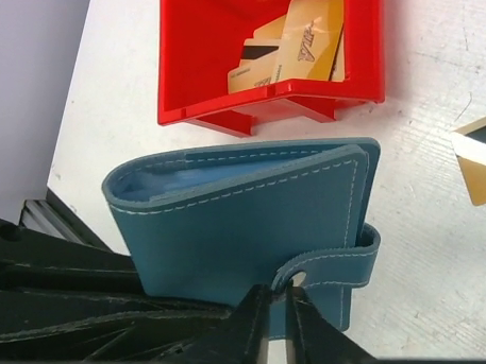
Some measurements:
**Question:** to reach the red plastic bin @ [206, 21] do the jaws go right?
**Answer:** No

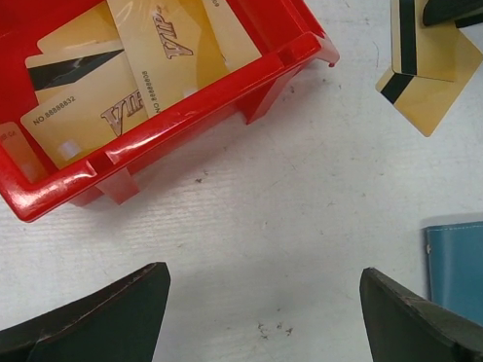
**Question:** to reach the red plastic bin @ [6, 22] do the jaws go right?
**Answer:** No

